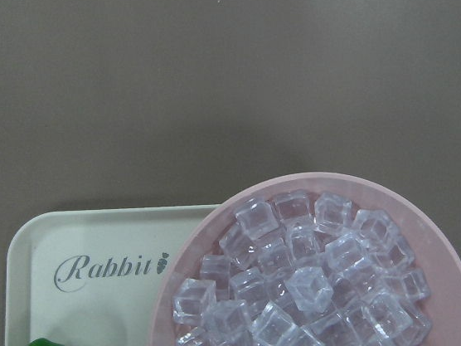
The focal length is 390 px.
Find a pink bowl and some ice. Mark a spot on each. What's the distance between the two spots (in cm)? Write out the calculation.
Pink bowl: pixel (450, 306), depth ≈ 25.3 cm
Ice: pixel (194, 296), depth ≈ 24.8 cm
Offset in the image plane ≈ 16.8 cm
Depth offset = 25.3 − 24.8 = 0.5 cm
Straight-line distance = √(offset in the image plane² + depth offset²) = √(16.8² + 0.5²) = 16.8 cm
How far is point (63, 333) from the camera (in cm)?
29.6
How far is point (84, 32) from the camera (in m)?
0.326
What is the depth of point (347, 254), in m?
0.268
